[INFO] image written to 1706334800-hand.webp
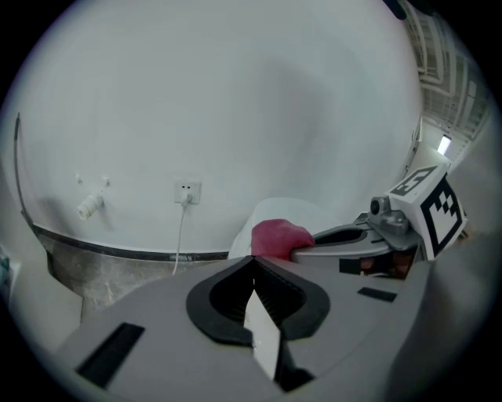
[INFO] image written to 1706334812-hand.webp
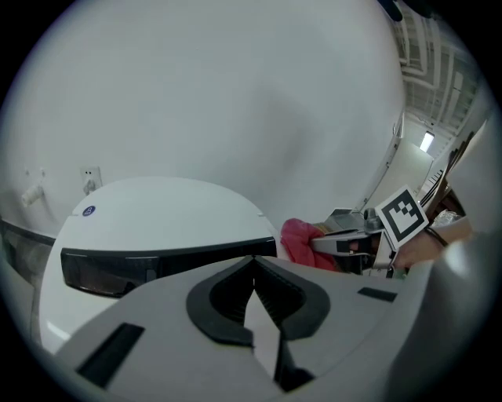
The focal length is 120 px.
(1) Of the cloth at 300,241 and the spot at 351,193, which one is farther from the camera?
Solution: The spot at 351,193.
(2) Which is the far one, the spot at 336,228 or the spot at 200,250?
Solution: The spot at 336,228.
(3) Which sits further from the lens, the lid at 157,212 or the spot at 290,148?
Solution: The spot at 290,148.
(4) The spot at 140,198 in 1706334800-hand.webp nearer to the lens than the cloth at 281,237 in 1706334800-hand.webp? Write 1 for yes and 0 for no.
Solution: 0
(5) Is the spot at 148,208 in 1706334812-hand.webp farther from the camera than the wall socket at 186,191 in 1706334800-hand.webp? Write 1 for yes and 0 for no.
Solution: 0
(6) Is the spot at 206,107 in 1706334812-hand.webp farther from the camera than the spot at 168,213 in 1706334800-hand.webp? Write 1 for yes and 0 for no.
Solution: 0
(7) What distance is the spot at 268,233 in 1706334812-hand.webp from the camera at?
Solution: Approx. 20.0 centimetres.
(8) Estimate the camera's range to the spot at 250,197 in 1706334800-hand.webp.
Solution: Approx. 43.5 centimetres.
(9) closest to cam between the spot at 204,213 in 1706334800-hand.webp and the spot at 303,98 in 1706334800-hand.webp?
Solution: The spot at 303,98 in 1706334800-hand.webp.
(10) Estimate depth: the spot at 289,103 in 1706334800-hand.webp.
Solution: Approx. 28.2 centimetres.
